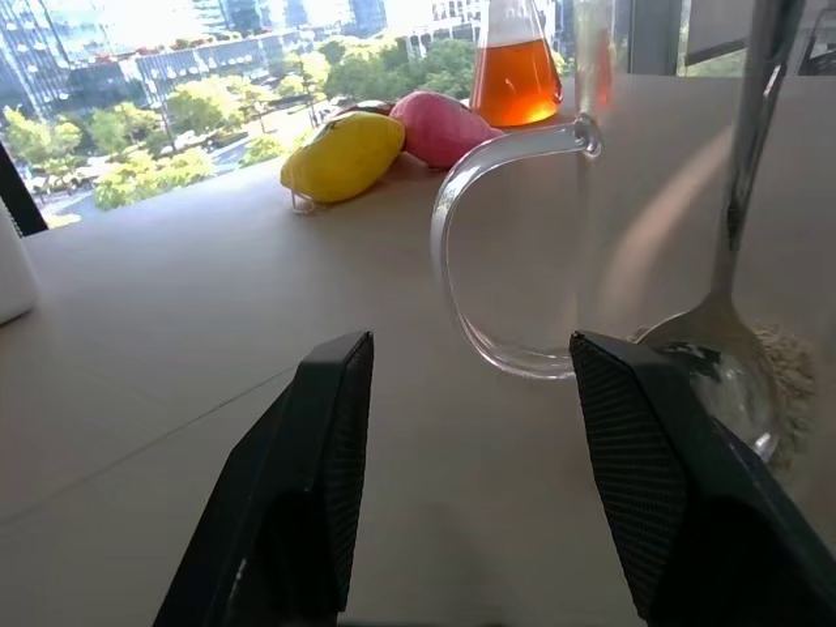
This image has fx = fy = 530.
Does the yellow soft toy at (337, 163) surpass 9 cm in width? Return a boolean.
Answer:
false
How long would the yellow soft toy at (337, 163) be if I held it up to a ruler? In cm, please.
Answer:
8 cm
